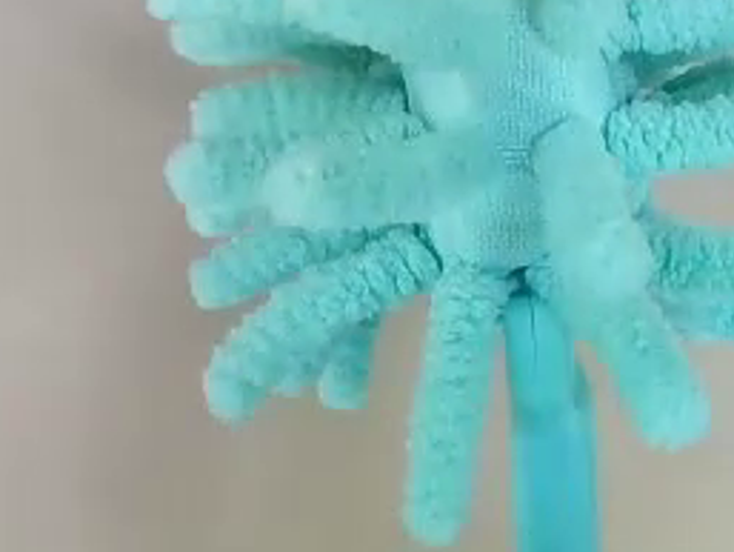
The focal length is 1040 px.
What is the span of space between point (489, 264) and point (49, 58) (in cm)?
14.0

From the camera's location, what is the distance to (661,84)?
10.2cm

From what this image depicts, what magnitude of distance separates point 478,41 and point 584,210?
0.018m

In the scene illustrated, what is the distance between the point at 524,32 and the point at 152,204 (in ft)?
0.445

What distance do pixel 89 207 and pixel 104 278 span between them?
0.051 ft

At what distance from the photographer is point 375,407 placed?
224 millimetres

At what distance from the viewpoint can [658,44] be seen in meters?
0.098

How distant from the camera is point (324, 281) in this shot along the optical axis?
107 mm

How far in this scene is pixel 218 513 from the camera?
0.766 ft

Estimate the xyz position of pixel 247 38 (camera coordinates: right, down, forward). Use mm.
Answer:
(-13, -25, 107)

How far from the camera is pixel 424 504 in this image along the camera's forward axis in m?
0.117

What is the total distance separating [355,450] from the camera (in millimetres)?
227

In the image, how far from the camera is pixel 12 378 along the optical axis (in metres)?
0.227

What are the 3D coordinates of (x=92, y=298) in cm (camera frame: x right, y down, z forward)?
(-6.0, 0.4, 22.1)

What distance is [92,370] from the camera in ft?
0.740

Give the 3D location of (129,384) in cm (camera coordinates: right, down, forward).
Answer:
(-5.3, 2.3, 22.6)
